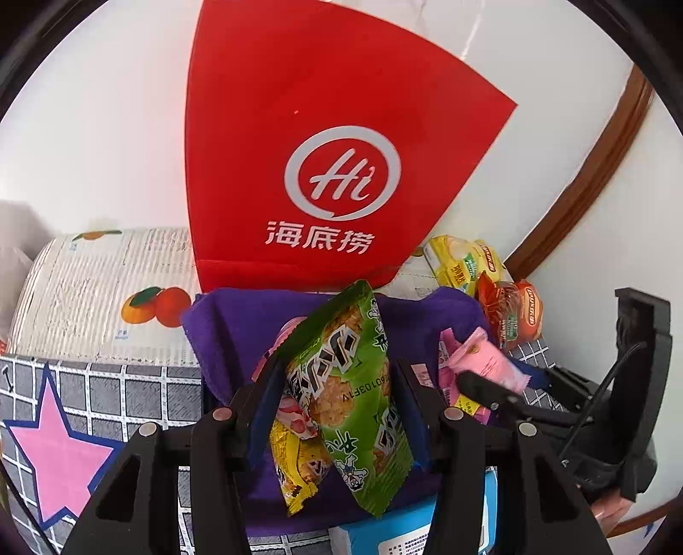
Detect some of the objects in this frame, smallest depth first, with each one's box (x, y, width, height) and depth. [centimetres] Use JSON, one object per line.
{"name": "yellow snack packet", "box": [269, 420, 63, 96], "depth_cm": 14.2}
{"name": "red paper bag", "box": [186, 0, 329, 291], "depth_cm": 14.6}
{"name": "purple towel", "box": [182, 287, 308, 249], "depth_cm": 22.2}
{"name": "red snack packet", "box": [476, 272, 67, 79], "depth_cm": 32.7}
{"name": "yellow snack packet", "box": [424, 235, 85, 62], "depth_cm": 36.0}

